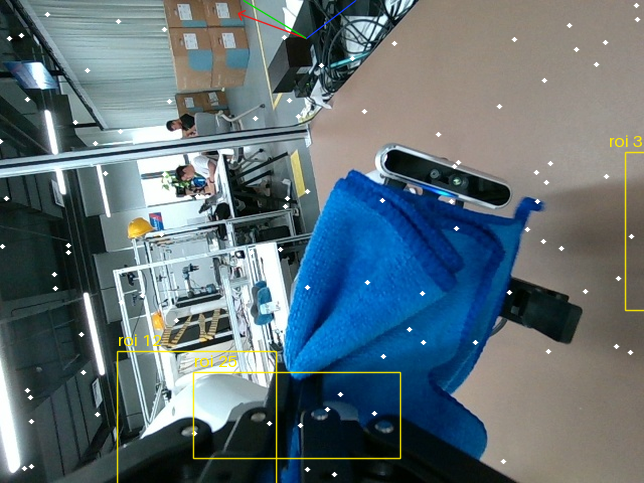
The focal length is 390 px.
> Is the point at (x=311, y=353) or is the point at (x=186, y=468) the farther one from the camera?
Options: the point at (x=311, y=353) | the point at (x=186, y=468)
the point at (x=311, y=353)
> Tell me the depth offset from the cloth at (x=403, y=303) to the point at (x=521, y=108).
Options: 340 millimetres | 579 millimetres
340 millimetres
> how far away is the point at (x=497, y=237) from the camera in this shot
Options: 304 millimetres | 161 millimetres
161 millimetres
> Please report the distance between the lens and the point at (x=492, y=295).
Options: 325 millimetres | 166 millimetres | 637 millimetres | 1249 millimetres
166 millimetres
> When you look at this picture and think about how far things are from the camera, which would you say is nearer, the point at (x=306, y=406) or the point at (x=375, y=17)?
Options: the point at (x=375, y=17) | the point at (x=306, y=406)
the point at (x=306, y=406)
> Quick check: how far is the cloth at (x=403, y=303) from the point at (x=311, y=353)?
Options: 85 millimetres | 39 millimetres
39 millimetres
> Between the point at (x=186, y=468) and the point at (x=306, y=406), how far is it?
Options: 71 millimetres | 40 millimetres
40 millimetres
